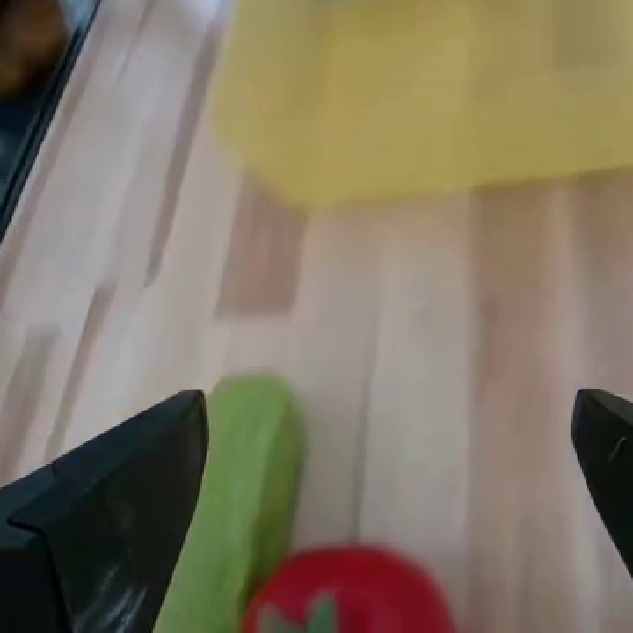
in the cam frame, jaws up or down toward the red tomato Move the hand down.
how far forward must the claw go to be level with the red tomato 3.3 centimeters or so.
